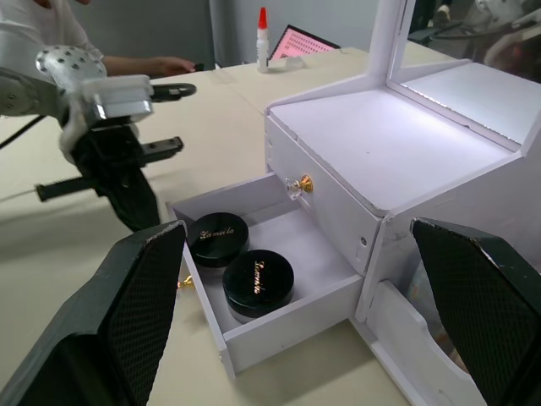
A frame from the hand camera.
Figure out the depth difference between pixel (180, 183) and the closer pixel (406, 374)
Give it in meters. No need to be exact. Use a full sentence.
The distance from the camera to pixel (180, 183) exceeds that to pixel (406, 374) by 0.18 m.
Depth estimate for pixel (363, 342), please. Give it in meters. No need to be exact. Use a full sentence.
The distance from the camera to pixel (363, 342) is 0.25 m.
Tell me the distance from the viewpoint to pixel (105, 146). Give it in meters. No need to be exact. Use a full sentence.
Pixel (105, 146) sits 0.26 m from the camera.
